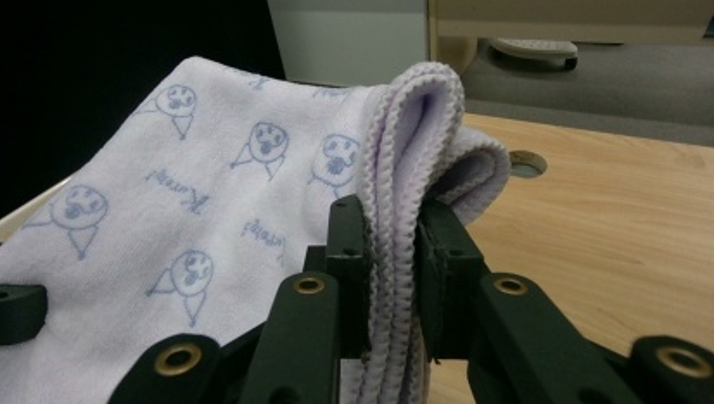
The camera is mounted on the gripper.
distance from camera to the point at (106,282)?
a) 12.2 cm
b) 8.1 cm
a
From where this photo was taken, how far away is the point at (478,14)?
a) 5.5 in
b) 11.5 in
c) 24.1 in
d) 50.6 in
d
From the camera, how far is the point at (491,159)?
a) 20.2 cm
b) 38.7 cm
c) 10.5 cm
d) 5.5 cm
c
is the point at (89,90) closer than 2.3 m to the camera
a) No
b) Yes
b
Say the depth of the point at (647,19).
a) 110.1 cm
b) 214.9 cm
a
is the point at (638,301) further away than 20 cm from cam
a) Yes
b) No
a
